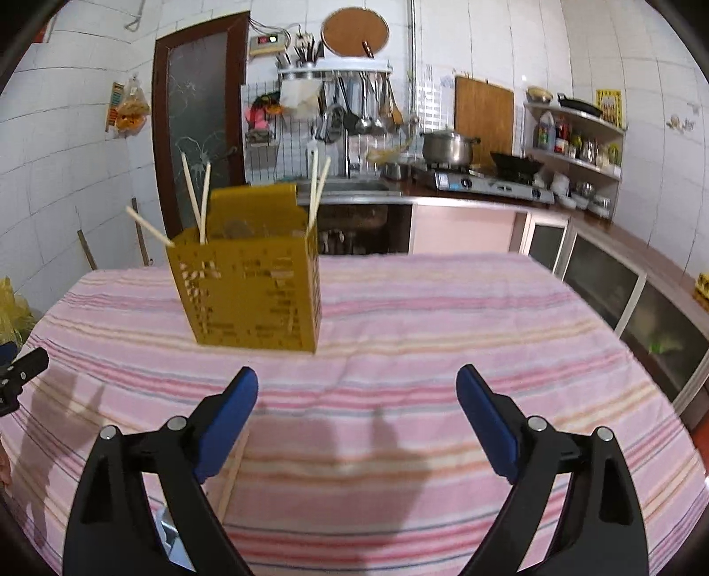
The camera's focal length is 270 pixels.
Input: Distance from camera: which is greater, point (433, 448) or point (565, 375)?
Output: Of point (433, 448) and point (565, 375), the one farther from the camera is point (565, 375).
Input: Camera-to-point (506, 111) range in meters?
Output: Seen from the camera, point (506, 111) lies at a depth of 1.257 m.
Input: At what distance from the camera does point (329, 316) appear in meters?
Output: In camera coordinates, point (329, 316) has a depth of 0.342 m.
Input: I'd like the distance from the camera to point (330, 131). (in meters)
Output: The range from the camera to point (330, 131) is 1.222 m.
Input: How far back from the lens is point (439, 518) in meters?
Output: Along the camera's viewing axis, point (439, 518) is 0.136 m out.
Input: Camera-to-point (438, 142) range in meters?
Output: Along the camera's viewing axis, point (438, 142) is 1.059 m out.
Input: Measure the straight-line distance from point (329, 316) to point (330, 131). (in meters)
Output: Point (329, 316) and point (330, 131) sit about 1.223 m from each other.
